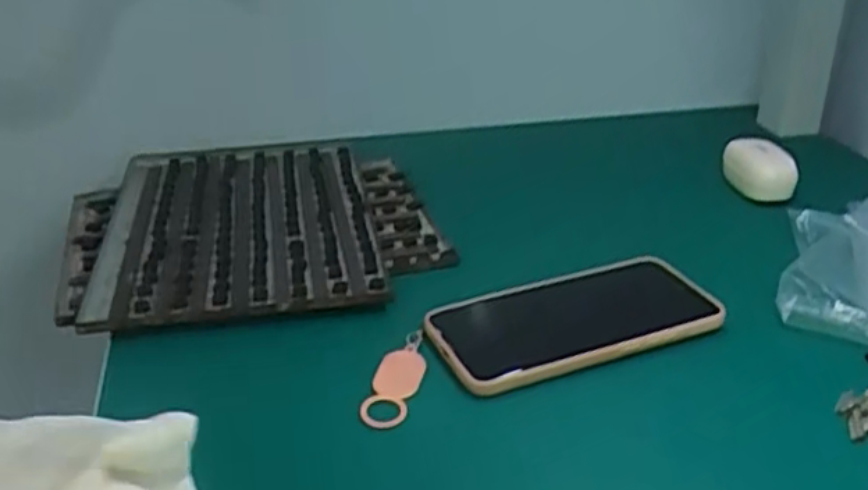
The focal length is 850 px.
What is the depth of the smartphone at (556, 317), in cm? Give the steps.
Edge pixels: (441, 357), (699, 288)
Real size parallel to the image plane ≈ 15.2 cm
Size in pixels = √((699 - 441)² + (357 - 288)²) = 267 px
Distance = focal length × real size / size in pixels = 850 × 15.2 / 267 = 48.4 cm
